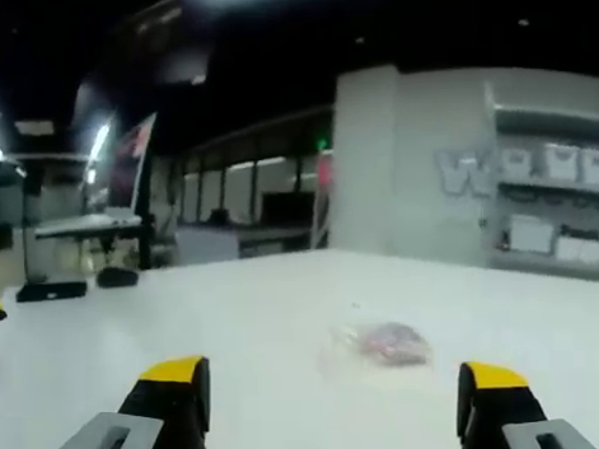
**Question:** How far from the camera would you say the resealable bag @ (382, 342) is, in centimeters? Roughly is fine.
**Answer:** Around 29 cm.

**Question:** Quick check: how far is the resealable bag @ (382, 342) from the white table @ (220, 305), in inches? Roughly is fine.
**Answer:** Roughly 10 in in a straight line.

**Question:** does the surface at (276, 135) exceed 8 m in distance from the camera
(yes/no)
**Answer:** no

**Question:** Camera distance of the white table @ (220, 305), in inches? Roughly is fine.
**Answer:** I'd say 16 in.

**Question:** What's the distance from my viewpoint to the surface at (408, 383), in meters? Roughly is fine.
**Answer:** Its depth is about 0.21 m.

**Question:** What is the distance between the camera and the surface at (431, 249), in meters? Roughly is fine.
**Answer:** Somewhere near 2.36 m.

